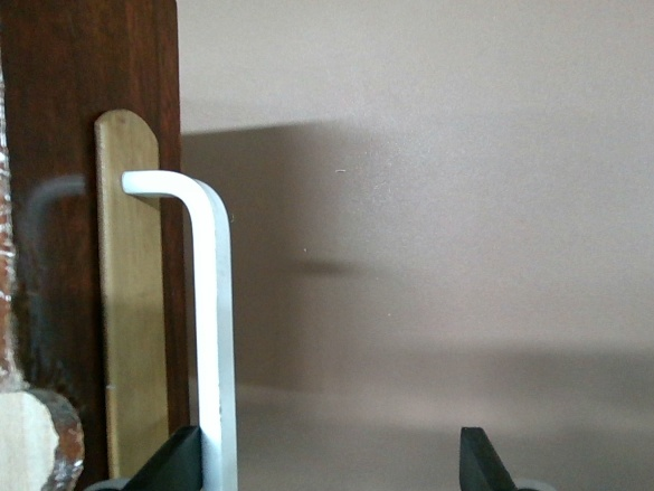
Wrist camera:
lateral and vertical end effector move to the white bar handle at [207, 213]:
37 millimeters to the left / 83 millimeters up
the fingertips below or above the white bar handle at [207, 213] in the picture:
below
